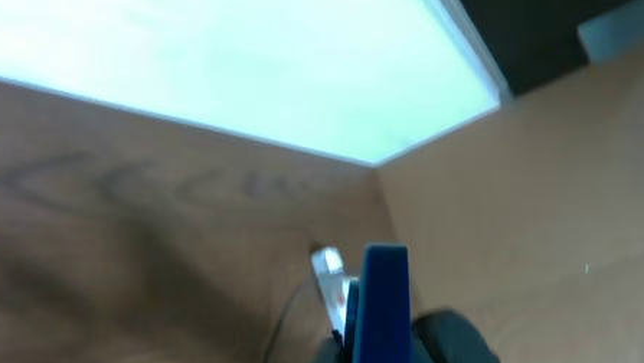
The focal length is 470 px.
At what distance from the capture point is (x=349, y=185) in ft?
3.48

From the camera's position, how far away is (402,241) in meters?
1.17

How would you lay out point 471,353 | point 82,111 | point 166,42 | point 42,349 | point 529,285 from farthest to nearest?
point 529,285, point 82,111, point 166,42, point 42,349, point 471,353

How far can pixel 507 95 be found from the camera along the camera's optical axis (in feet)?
3.43

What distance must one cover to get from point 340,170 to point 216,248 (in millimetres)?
475

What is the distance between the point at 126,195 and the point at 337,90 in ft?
1.12

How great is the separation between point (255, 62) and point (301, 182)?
0.34 meters

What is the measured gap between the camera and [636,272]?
0.88 meters

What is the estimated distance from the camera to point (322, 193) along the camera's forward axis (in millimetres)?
935

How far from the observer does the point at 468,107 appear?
1.02m

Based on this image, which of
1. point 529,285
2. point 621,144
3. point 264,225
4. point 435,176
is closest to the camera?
point 264,225

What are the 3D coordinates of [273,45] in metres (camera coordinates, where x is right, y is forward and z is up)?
(-0.054, 0.558, 0.157)

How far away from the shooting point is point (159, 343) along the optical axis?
49.6 cm

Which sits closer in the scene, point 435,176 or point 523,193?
point 523,193

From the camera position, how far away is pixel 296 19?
1.722 ft

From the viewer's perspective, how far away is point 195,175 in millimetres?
650

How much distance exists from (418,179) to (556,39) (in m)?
0.45

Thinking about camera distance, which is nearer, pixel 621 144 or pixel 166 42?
pixel 166 42

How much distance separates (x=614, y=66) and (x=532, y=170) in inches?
10.71

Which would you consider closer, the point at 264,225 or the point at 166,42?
the point at 166,42

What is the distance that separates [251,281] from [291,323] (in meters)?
0.10

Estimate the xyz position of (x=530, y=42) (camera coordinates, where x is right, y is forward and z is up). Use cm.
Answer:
(46.0, 99.2, 30.6)

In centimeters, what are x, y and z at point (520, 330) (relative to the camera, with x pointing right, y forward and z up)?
(44.8, 99.8, -33.6)
